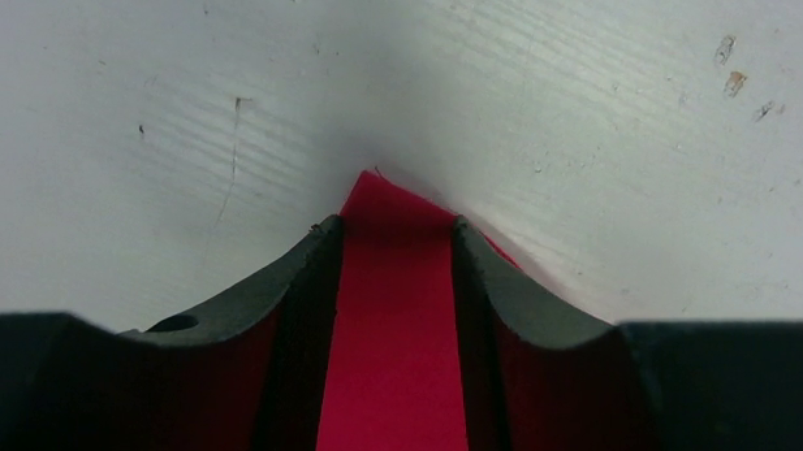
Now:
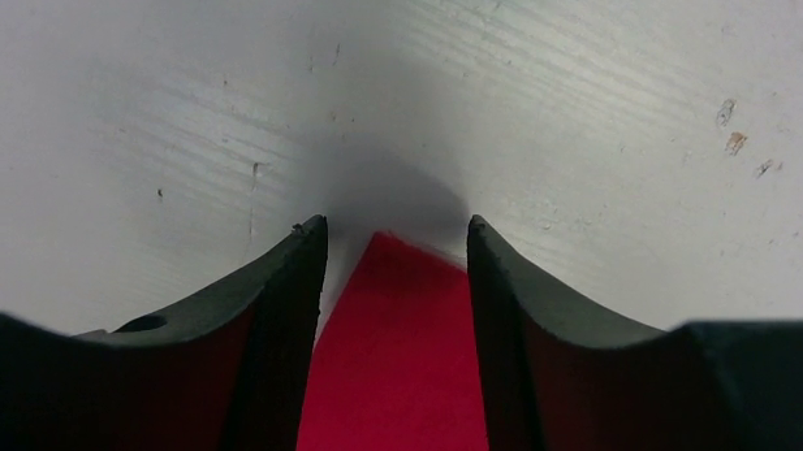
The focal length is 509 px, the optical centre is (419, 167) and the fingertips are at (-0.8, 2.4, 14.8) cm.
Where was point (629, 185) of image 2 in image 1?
[624, 126]
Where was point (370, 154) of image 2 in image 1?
[355, 88]
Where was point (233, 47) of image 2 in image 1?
out of view
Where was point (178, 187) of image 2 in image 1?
[160, 123]
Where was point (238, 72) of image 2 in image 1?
[219, 1]
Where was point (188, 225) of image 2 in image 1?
[170, 163]
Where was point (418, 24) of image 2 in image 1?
out of view
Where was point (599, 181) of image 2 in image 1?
[592, 121]
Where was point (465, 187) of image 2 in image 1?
[453, 122]
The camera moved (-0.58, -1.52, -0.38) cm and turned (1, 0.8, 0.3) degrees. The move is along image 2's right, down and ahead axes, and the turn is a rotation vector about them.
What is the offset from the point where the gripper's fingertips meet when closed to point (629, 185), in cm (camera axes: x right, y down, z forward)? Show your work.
Same point in image 1: (624, 126)
Lens distortion: small
Without the rotation = (624, 126) rotated by (-1, -0.8, -0.3) degrees = (615, 134)
Parallax in y = 134 − 185 = -51 px
Pixels from centre = 134 − 167 = -33 px
Depth = (focal length × move down − pixels from centre × move ahead) / parallax = (509 × (-1.52) − (-33) × (-0.38)) / (-51) = (-773.68 − 12.54) / (-51) = -786.22 / (-51) = 15.4 cm
Right of the camera = (x − centre x) × depth / focal length = (629 − 419) × 15.4 / 509 = 6.4 cm
Down from the camera = (y − centre y) × depth / focal length = (185 − 167) × 15.4 / 509 = 0.5 cm
From the fingertips = (right, down, depth) − fingertips = (6.4, 0.5, 15.4) − (-0.8, 2.4, 14.8) = (7.2, -1.9, 0.6) cm
Would the fingertips close on that exact spot? no
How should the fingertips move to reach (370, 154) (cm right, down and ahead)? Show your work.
Same point in image 1: (355, 88)
Lens distortion: small
Without the rotation = (355, 88) rotated by (-1, -0.8, -0.3) degrees = (348, 97)
Parallax in y = 97 − 154 = -57 px
Pixels from centre = 97 − 167 = -70 px
Depth = (focal length × move down − pixels from centre × move ahead) / parallax = (509 × (-1.52) − (-70) × (-0.38)) / (-57) = (-773.68 − 26.6) / (-57) = -800.28 / (-57) = 14.0 cm
Right of the camera = (x − centre x) × depth / focal length = (370 − 419) × 14.0 / 509 = -1.3 cm
Down from the camera = (y − centre y) × depth / focal length = (154 − 167) × 14.0 / 509 = -0.4 cm
From the fingertips = (right, down, depth) − fingertips = (-1.3, -0.4, 14.0) − (-0.8, 2.4, 14.8) = (-0.5, -2.8, -0.8) cm
Would the fingertips close on that exact spot? no
